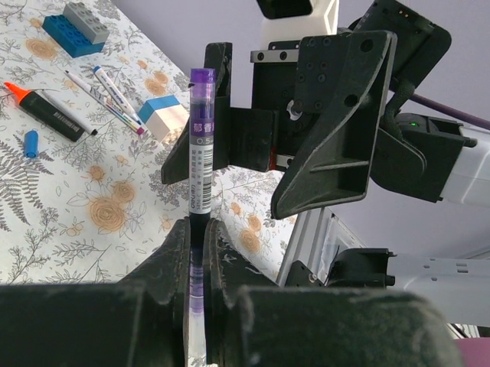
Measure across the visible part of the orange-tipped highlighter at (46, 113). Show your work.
Actual size: about 10.1 cm
Edge pixels: (5, 83), (79, 136)
Size in pixels = sqrt((79 - 5)^2 + (136 - 83)^2) = 91 px
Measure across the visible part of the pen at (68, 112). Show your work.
Actual size: about 8.8 cm
Edge pixels: (41, 90), (96, 134)
Size in pixels = sqrt((96 - 41)^2 + (134 - 90)^2) = 70 px
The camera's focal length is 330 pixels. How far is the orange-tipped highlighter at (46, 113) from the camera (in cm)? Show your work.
Depth = focal length * actual size / size in pixels = 330 * 10.1 / 91 = 36.6 cm
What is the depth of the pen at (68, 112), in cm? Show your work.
Depth = focal length * actual size / size in pixels = 330 * 8.8 / 70 = 41.5 cm
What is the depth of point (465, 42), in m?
0.49
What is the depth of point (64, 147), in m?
0.39
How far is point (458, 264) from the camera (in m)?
0.33
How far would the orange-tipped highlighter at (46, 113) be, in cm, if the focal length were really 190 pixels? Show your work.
Depth = focal length * actual size / size in pixels = 190 * 10.1 / 91 = 21.1 cm
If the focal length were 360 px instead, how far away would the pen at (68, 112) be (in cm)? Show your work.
Depth = focal length * actual size / size in pixels = 360 * 8.8 / 70 = 45.3 cm
